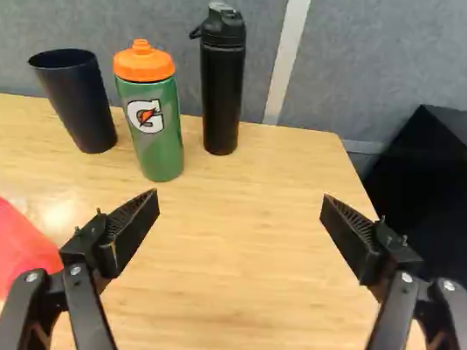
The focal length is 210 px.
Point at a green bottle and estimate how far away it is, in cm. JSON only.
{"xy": [161, 153], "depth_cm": 32.4}
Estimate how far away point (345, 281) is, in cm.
27.6
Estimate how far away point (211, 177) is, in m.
0.389
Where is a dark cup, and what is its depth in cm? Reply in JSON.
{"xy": [85, 101], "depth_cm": 33.4}
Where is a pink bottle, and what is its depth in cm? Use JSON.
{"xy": [1, 243], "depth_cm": 17.1}
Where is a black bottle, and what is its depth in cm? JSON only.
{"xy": [222, 89], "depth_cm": 33.7}
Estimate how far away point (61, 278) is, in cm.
10.3
